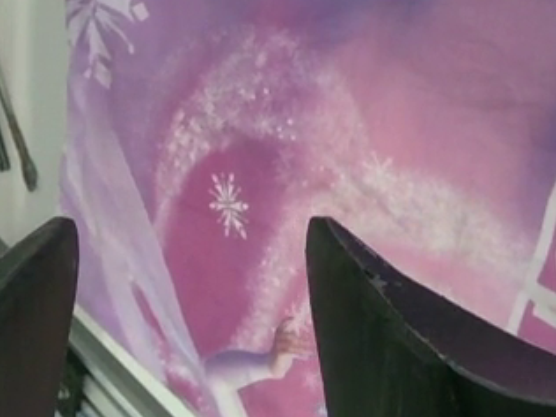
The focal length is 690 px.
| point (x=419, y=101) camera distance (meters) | 0.319 |
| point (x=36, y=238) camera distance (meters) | 0.123 |
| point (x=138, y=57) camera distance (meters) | 0.454 |
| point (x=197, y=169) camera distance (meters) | 0.437 |
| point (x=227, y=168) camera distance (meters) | 0.417 |
